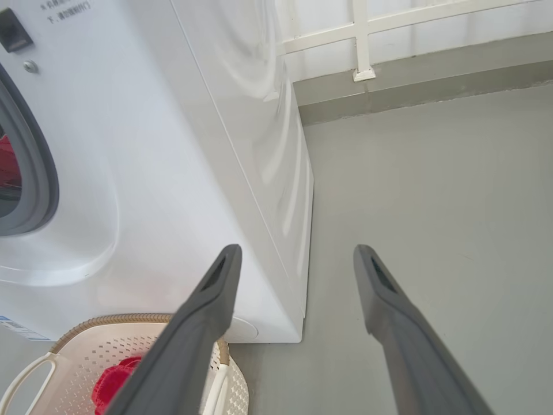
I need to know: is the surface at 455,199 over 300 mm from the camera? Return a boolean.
True
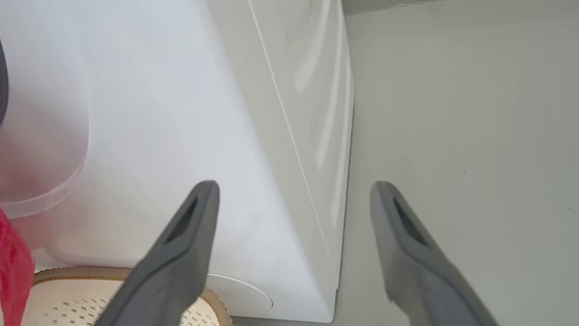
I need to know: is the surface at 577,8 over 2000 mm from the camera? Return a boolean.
False
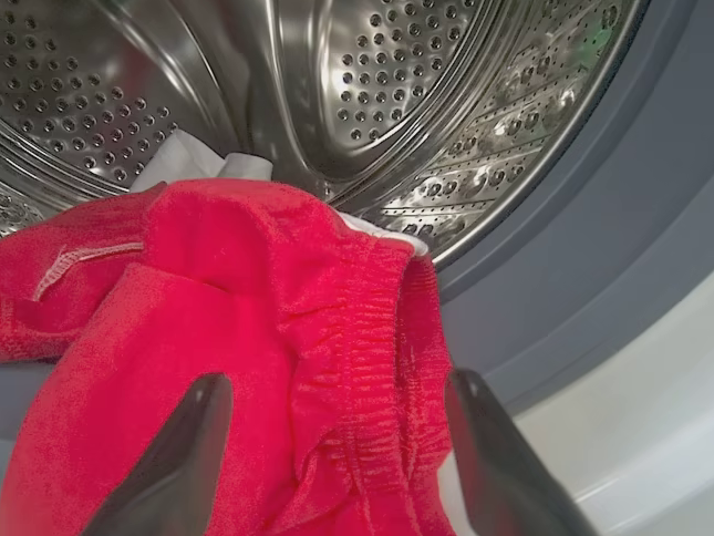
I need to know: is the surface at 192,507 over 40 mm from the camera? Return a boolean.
True
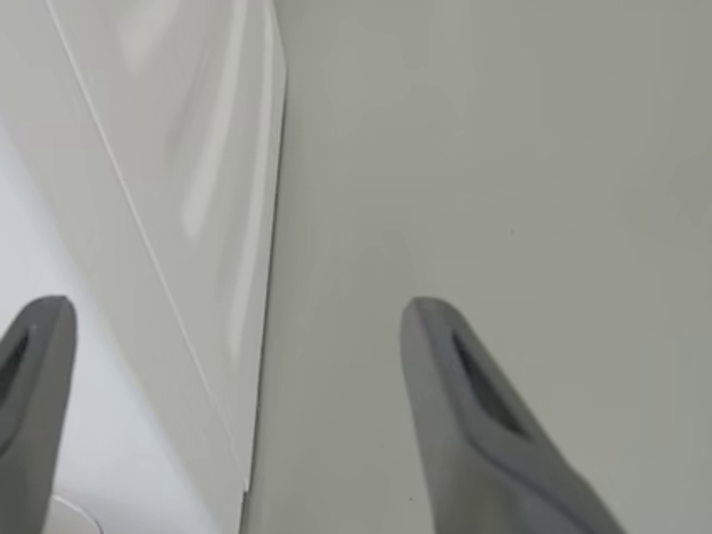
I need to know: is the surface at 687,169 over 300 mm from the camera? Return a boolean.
True
